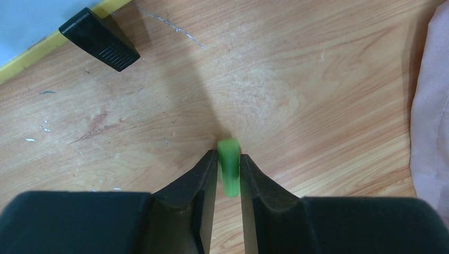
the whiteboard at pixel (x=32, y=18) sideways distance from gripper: left 6.6 centimeters
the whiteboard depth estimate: 7.7 centimeters
